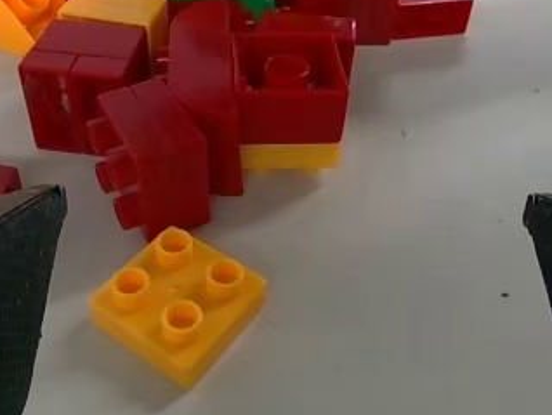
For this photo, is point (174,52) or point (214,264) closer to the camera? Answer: point (214,264)
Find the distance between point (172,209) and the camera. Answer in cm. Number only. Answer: 18.1
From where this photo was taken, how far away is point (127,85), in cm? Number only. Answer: 19.1
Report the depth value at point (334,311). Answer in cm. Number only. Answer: 17.5
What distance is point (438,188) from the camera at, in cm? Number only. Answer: 20.7
